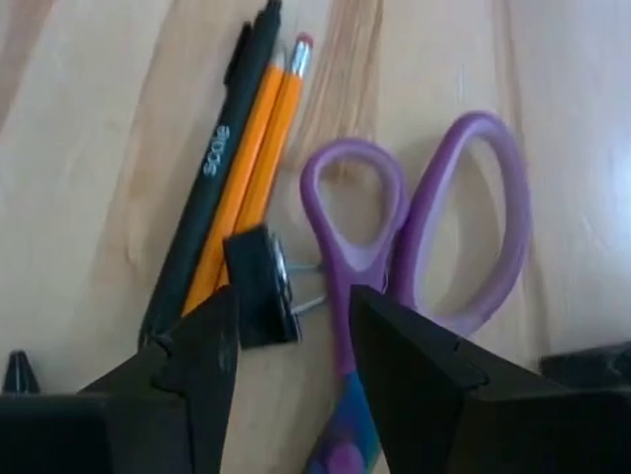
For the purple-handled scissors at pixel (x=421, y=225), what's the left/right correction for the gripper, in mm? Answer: Right by 38 millimeters.
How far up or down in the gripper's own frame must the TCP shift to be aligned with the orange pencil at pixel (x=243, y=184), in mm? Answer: Up by 23 millimeters.
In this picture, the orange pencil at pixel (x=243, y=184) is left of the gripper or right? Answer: Left.
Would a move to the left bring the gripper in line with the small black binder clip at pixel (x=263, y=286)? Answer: Yes.
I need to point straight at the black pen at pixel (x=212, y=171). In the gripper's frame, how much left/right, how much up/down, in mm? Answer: Left by 27 millimeters, up by 27 millimeters.
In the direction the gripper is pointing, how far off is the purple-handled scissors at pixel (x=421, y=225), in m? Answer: 0.028 meters.
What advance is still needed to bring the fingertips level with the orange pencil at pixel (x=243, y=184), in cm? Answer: 3.8 centimeters.
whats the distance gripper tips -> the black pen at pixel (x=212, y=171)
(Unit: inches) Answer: 2.1 inches.
